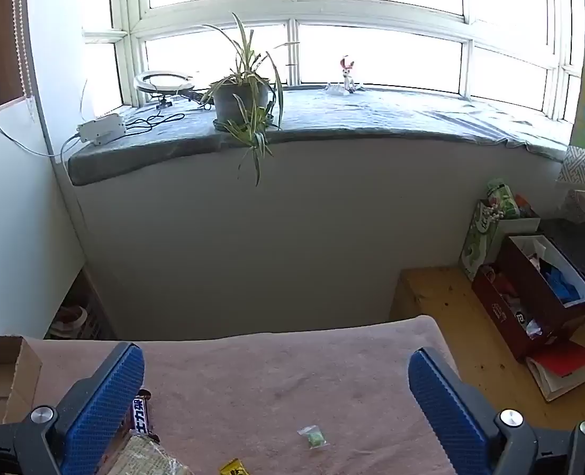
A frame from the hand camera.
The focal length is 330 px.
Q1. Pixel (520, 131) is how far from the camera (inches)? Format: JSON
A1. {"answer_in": 35.8}

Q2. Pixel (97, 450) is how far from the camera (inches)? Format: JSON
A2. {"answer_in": 2.6}

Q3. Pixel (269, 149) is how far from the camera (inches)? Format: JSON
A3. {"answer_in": 29.2}

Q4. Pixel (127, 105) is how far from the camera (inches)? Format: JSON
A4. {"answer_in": 49.6}

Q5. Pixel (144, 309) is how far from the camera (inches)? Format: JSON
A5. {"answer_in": 37.2}

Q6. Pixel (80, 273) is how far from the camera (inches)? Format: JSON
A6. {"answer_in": 33.6}

